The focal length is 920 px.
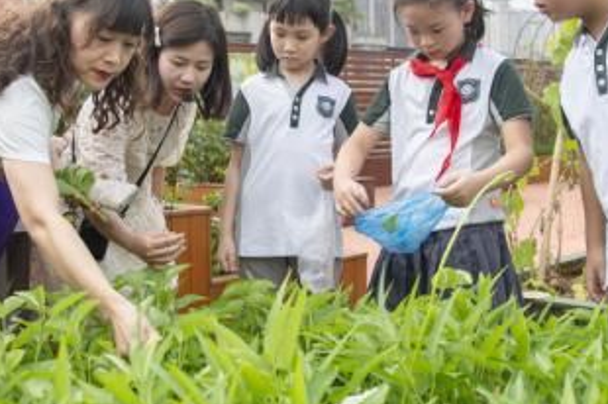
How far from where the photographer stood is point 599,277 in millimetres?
2595

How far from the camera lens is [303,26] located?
9.92 feet

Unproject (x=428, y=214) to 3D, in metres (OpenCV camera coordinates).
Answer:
(0.31, 0.03, 2.28)

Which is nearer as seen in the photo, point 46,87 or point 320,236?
point 46,87

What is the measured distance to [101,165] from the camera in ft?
8.74

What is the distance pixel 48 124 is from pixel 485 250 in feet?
4.32

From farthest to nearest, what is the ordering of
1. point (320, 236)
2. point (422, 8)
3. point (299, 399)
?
point (320, 236)
point (422, 8)
point (299, 399)

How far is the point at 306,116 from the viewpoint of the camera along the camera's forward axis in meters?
3.15

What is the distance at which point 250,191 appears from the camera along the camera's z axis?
314cm

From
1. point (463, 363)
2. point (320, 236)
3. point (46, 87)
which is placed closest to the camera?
point (463, 363)

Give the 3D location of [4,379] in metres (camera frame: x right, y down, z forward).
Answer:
(-0.42, 0.25, 1.26)

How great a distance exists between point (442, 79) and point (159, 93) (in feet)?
2.75

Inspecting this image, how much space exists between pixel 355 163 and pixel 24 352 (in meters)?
1.58

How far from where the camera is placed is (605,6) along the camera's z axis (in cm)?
224

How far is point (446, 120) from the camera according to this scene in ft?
8.84

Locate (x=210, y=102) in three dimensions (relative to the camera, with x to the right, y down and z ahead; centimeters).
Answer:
(-29, -31, 284)

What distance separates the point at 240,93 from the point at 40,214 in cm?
149

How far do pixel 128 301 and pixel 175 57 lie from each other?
116 cm

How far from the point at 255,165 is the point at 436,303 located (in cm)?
162

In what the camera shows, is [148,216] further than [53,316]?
Yes

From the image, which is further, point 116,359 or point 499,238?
point 499,238

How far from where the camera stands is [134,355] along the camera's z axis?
46.0 inches

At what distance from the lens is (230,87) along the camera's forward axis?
114 inches
